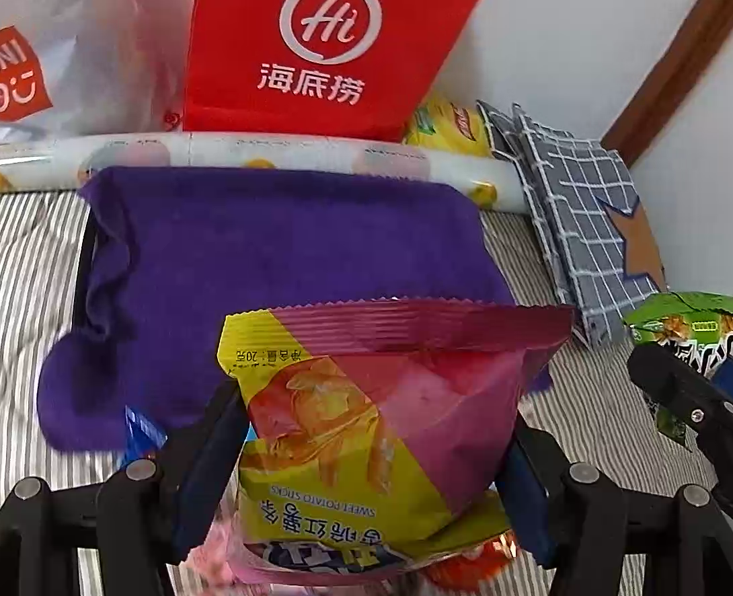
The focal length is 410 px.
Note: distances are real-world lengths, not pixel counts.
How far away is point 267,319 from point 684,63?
76.6 centimetres

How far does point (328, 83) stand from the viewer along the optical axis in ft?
1.110

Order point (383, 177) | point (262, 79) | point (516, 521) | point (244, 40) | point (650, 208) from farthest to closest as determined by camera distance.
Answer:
1. point (650, 208)
2. point (383, 177)
3. point (262, 79)
4. point (244, 40)
5. point (516, 521)

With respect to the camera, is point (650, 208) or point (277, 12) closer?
point (277, 12)

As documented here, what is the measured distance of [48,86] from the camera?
0.219 m

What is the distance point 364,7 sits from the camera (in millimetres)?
278

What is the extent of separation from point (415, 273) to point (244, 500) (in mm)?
292

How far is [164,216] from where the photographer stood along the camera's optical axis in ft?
1.001

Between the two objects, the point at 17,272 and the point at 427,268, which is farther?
the point at 427,268

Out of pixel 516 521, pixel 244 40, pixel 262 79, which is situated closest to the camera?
pixel 516 521

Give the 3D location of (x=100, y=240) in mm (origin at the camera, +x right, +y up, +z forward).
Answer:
(-193, 40, 254)

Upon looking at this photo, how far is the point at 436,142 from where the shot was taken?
0.444m

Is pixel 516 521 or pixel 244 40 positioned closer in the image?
pixel 516 521

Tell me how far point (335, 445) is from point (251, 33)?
0.326 metres

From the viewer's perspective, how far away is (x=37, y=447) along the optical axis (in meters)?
0.188

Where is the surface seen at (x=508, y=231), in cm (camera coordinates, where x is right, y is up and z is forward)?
(17.0, 7.9, 47.1)

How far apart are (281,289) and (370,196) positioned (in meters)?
0.132

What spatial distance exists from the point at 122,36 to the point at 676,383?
0.422 m

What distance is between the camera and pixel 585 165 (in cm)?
51.8

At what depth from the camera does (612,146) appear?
2.040ft

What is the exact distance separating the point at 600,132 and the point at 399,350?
0.748m

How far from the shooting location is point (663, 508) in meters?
0.064

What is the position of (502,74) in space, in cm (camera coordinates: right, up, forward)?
(19.2, 31.1, 49.6)
